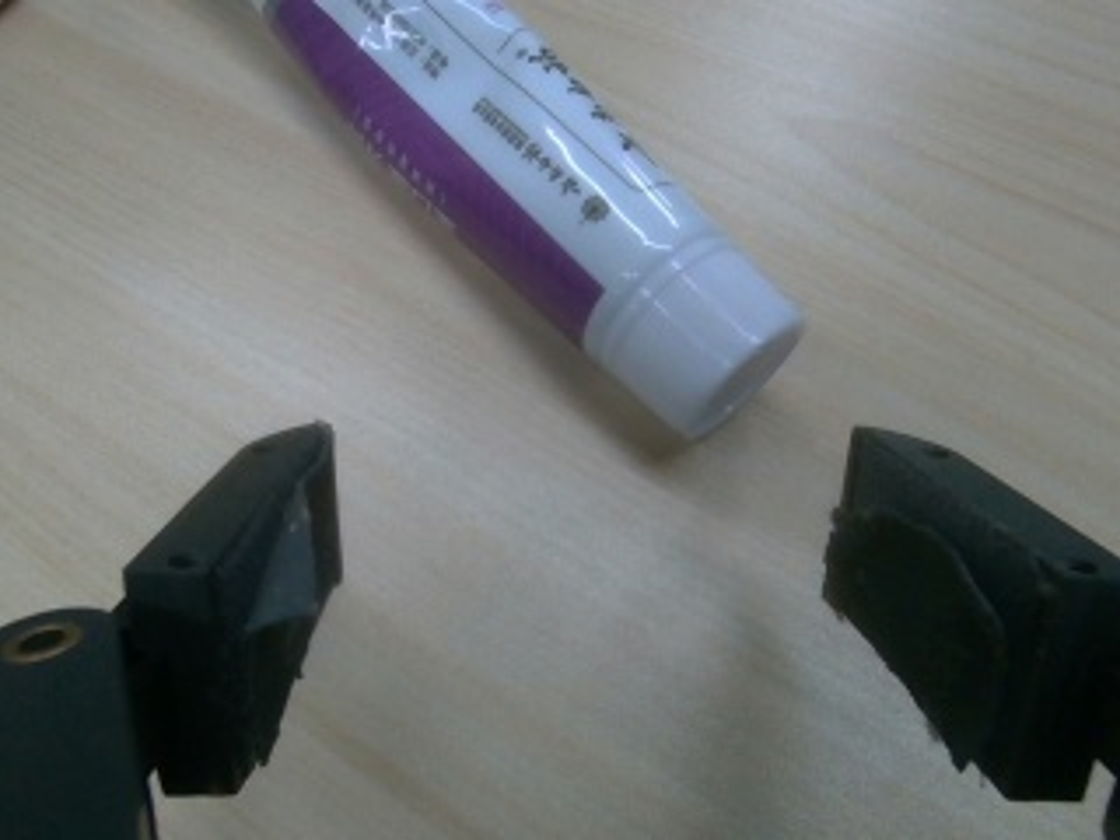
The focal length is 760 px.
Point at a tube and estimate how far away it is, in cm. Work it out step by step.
Position in the image: (474, 113)
Endpoints: (462, 237), (596, 103)
Apparent size = √((596 − 462)² + (237 − 103)²) = 190 px
Physical size ≈ 3.3 cm
Distance = focal length × physical size ÷ apparent size = 760 × 3.3 ÷ 190 = 13.2 cm
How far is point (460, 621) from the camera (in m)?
0.123
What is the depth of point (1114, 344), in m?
0.147
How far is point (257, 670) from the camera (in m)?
0.069
